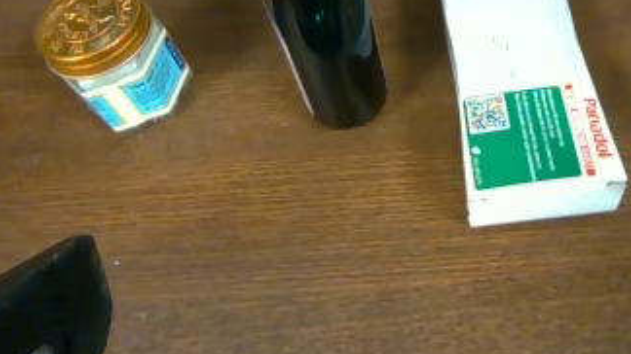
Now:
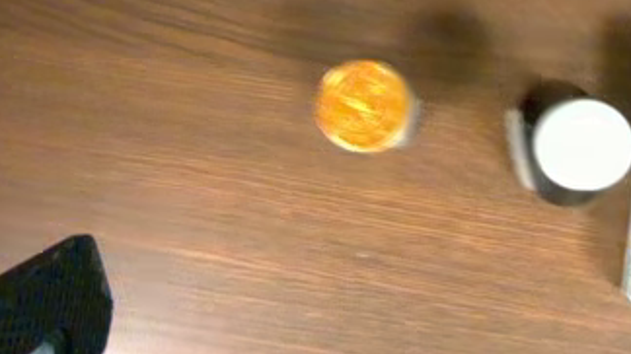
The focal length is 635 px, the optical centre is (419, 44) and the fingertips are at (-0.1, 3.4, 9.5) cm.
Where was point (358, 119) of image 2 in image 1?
[84, 31]
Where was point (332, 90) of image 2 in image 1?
[51, 15]
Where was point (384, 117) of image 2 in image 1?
[109, 24]
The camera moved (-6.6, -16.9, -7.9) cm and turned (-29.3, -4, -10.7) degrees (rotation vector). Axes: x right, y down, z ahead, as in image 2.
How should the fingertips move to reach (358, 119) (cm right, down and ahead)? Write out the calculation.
Same point in image 1: (84, 31)
Lens distortion: small
Corrected for the turn = (84, 31) rotated by (29.3, 4, 10.7) degrees = (126, -394)
Shift in y = -394 − 119 = -513 px
Pixels from centre = -394 − 44 = -438 px
Depth = (focal length × move down − pixels from centre × move ahead) ÷ shift = (635 × (-16.9) − (-438) × (-7.9)) ÷ (-513) = (-10731.5 − 3460.2) ÷ (-513) = -14191.7 ÷ (-513) = 27.7 cm
Right of the camera = (x − centre x) × depth ÷ focal length = (358 − 419) × 27.7 ÷ 635 = -2.7 cm
Down from the camera = (y − centre y) × depth ÷ focal length = (119 − 44) × 27.7 ÷ 635 = 3.3 cm
Offset = (right, down, depth) − fingertips = (-2.7, 3.3, 27.7) − (-0.1, 3.4, 9.5) = (-2.6, -0.1, 18.2) cm
Between the fingers? no
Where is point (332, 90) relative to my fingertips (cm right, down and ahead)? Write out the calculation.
Same point in image 1: (51, 15)
Lens distortion: small
Corrected for the turn = (51, 15) rotated by (29.3, 4, 10.7) degrees = (88, -423)
Shift in y = -423 − 90 = -513 px
Pixels from centre = -423 − 44 = -467 px
Depth = (focal length × move down − pixels from centre × move ahead) ÷ shift = (635 × (-16.9) − (-467) × (-7.9)) ÷ (-513) = (-10731.5 − 3689.3) ÷ (-513) = -14420.8 ÷ (-513) = 28.1 cm
Right of the camera = (x − centre x) × depth ÷ focal length = (332 − 419) × 28.1 ÷ 635 = -3.8 cm
Down from the camera = (y − centre y) × depth ÷ focal length = (90 − 44) × 28.1 ÷ 635 = 2.0 cm
Offset = (right, down, depth) − fingertips = (-3.8, 2.0, 28.1) − (-0.1, 3.4, 9.5) = (-3.7, -1.4, 18.6) cm
Between the fingers? no
